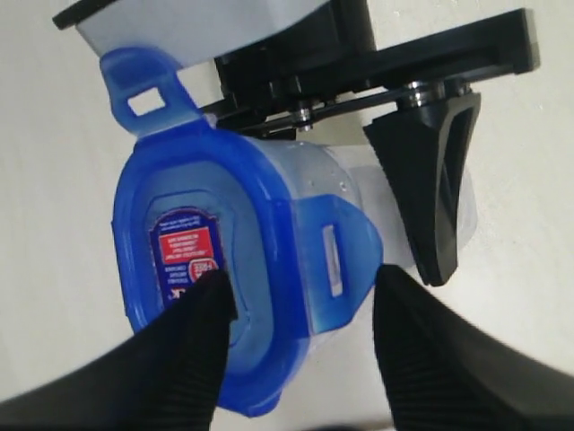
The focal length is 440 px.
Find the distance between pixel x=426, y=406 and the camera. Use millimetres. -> 77 millimetres.
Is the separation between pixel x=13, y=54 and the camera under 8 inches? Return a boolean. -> False
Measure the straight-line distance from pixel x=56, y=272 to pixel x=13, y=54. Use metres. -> 0.158 metres.
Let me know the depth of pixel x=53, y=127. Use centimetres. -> 31.2 centimetres.
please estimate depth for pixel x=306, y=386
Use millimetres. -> 282 millimetres.
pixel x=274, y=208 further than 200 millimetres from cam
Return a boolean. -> False
